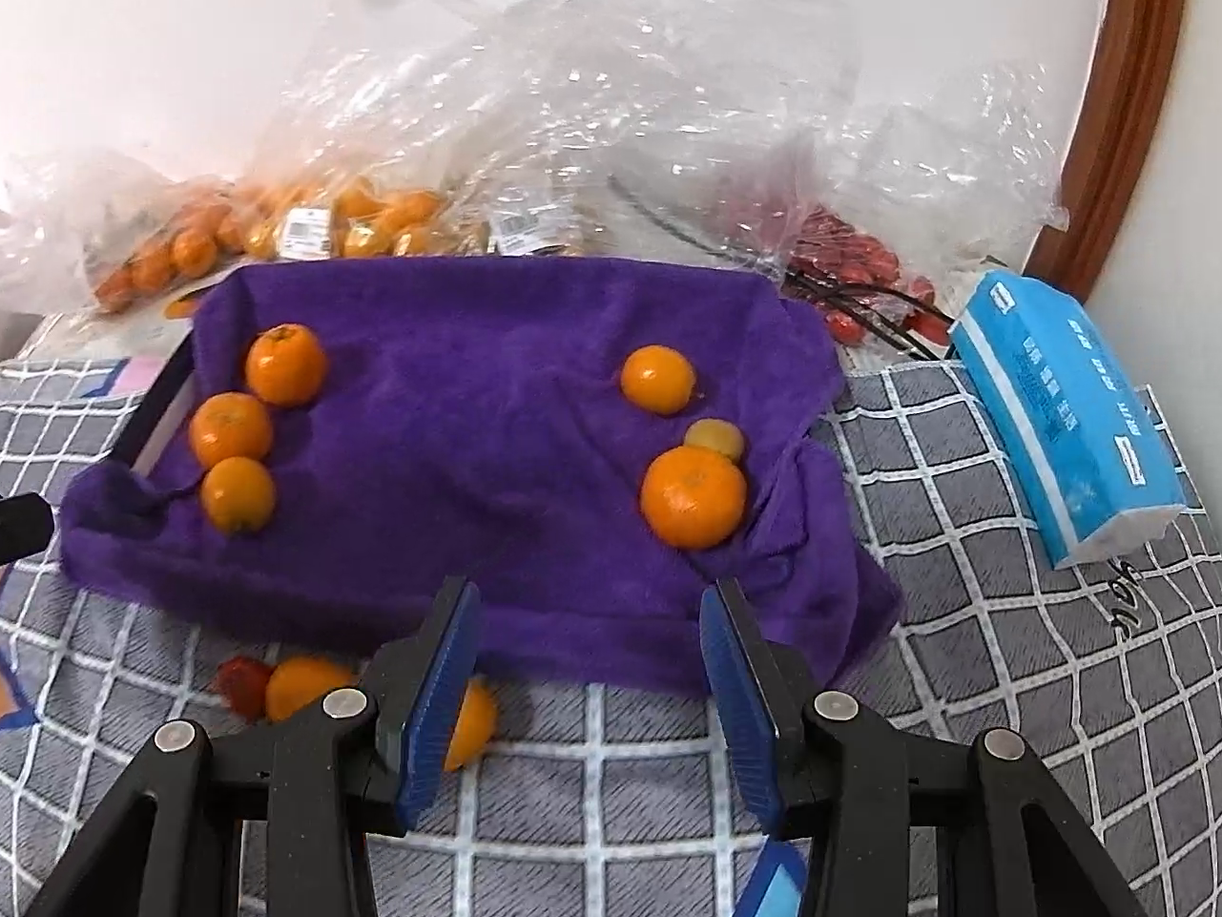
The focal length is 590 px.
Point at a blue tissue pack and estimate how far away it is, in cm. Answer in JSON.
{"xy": [1090, 459], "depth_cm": 19.2}
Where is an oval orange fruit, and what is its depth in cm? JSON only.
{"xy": [693, 498], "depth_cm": 21.7}
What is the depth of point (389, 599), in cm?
18.0
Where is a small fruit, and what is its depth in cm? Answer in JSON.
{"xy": [655, 373], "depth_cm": 26.3}
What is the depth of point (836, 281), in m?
0.328
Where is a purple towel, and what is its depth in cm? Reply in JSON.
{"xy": [470, 437], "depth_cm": 26.3}
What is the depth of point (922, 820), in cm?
6.1
